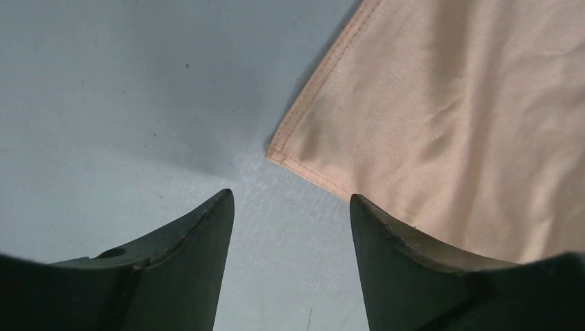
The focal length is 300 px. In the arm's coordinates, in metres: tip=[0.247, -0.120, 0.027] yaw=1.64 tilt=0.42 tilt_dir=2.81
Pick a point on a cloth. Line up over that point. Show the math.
Cloth: at (433, 123)
Spot straight below the gripper: (284, 180)
Gap right in the image ~ 0.084 m
Gap up in the image ~ 0.028 m
Image right, in the arm's axes = (cos(yaw), sin(yaw)) = (cos(1.64), sin(1.64)) = (-0.069, 0.998)
Image up, in the arm's axes = (-sin(yaw), cos(yaw)) = (-0.998, -0.069)
Move = gap right * image right + gap up * image up = 0.084 * (-0.069, 0.998) + 0.028 * (-0.998, -0.069) = (-0.034, 0.082) m
New position = tip + move = (0.247, -0.120) + (-0.034, 0.082) = (0.213, -0.038) m
Distance to move = sqrt((-0.034)**2 + 0.082**2) = 0.089 m
Lined up to begin with (within 0.02 m)? 0.089 >= 0.02, so no
